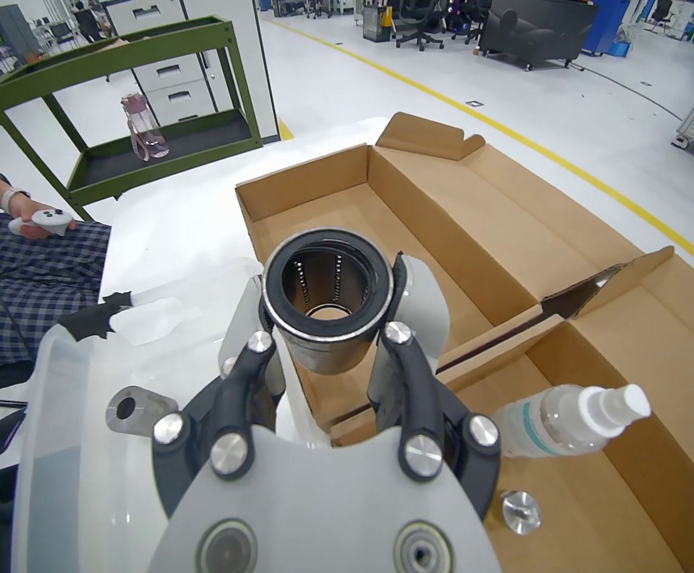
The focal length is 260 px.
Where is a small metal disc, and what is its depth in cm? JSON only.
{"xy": [520, 511], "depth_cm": 15.1}
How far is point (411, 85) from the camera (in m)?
2.405
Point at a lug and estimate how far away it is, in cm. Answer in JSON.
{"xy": [134, 408], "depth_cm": 22.4}
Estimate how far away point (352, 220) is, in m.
0.389
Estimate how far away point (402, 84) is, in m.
2.421
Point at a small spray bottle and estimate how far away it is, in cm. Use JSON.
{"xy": [564, 420], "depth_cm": 13.4}
